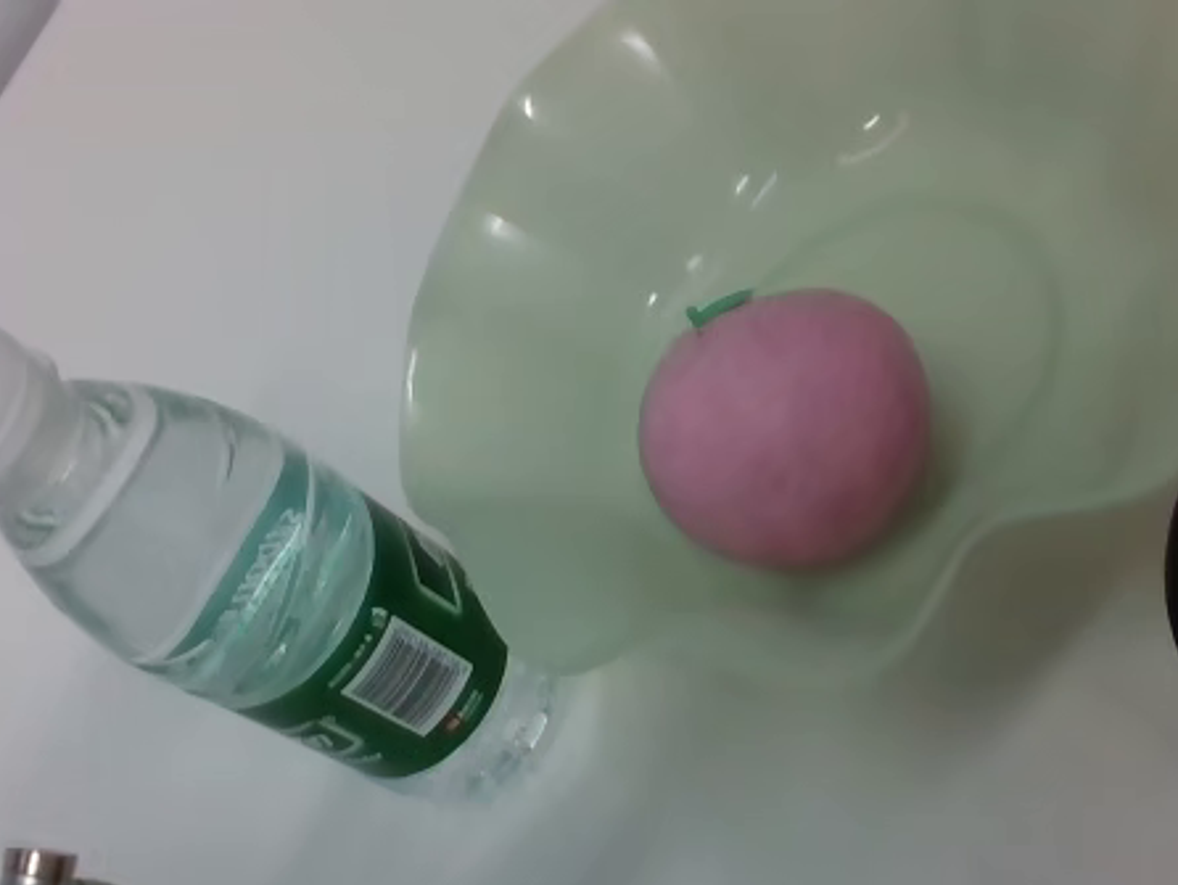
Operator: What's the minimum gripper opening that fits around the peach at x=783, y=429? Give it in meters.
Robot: Approximately 0.06 meters
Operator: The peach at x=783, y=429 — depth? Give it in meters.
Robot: Approximately 0.34 meters
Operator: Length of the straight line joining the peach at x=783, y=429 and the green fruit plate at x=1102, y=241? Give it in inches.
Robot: Approximately 4 inches
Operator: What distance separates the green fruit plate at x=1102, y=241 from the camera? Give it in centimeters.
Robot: Approximately 37 centimeters
